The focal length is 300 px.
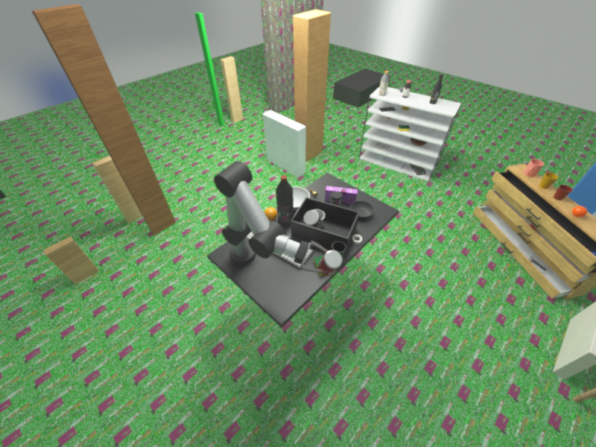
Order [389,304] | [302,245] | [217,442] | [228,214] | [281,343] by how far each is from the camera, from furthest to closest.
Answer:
[389,304] → [281,343] → [217,442] → [228,214] → [302,245]

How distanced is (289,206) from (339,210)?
26.9 cm

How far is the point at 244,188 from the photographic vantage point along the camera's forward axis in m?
1.085

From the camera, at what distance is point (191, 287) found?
2.064m

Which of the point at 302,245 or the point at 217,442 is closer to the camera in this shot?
the point at 302,245

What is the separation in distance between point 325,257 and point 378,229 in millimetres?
659

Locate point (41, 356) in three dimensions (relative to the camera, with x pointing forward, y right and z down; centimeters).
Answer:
(174.9, -151.3, 78.4)

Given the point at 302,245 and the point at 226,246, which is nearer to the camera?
the point at 302,245

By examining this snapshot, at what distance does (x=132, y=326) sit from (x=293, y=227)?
1248 millimetres

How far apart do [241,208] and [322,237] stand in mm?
523

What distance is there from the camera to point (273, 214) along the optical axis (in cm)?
161.7

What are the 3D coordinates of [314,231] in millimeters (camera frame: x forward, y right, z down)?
(1468, 79, 39)

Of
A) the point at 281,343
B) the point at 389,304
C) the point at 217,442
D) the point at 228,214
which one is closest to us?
the point at 228,214

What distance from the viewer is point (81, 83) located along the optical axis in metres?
1.566

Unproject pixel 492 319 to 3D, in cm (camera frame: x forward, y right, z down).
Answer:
(189.0, 124.1, 61.0)

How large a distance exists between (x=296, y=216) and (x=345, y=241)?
11.36 inches

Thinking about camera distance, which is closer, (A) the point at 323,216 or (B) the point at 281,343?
(A) the point at 323,216

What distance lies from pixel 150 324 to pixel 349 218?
1.417m

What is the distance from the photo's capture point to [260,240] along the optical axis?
3.419ft

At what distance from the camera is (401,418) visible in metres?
1.523

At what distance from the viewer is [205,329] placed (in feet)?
6.088

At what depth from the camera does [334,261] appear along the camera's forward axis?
3.425ft

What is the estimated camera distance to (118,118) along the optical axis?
177.7 centimetres
